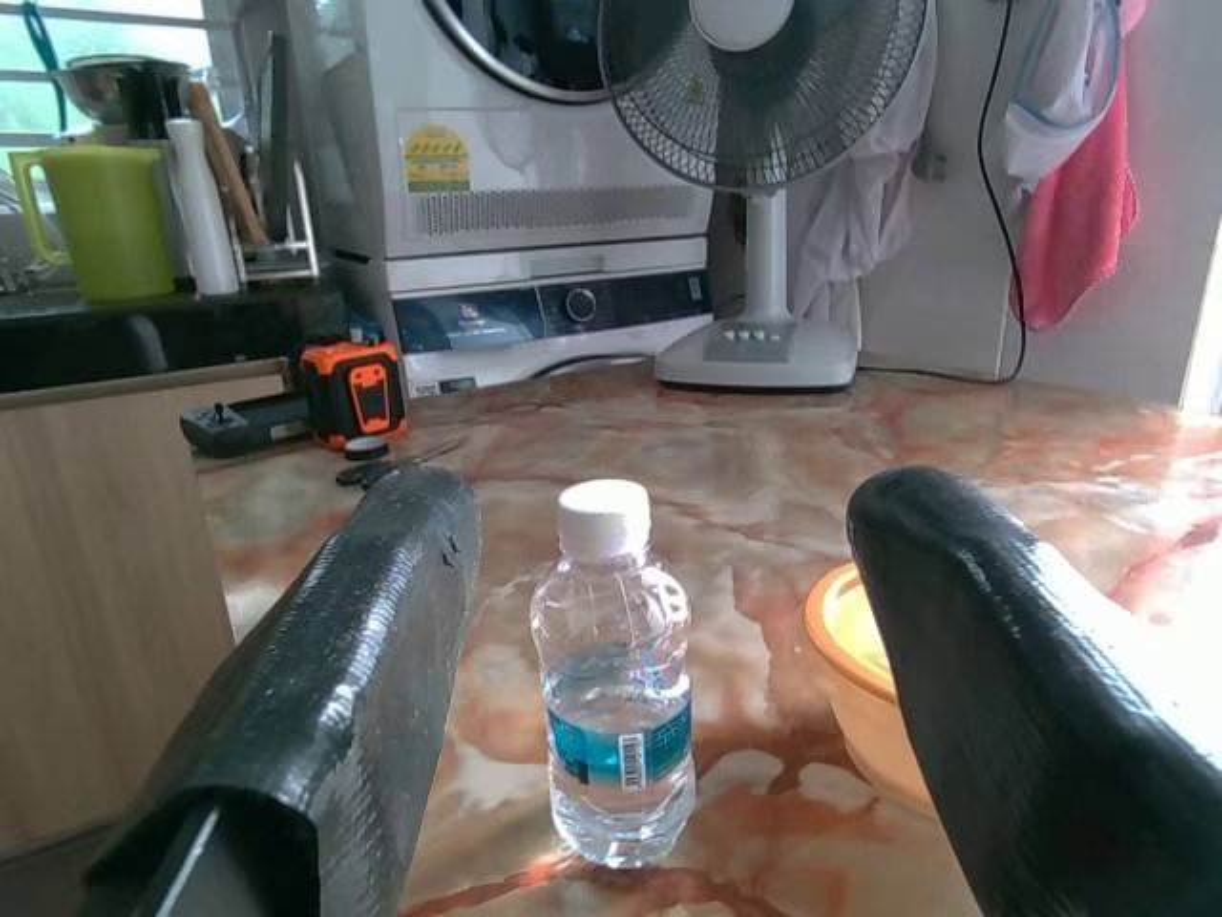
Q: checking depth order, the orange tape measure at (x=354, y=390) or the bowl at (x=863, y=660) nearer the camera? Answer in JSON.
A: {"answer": "bowl"}
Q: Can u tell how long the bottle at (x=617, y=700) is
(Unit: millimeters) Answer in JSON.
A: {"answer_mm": 134}
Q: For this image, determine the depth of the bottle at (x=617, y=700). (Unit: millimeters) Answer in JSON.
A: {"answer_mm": 242}
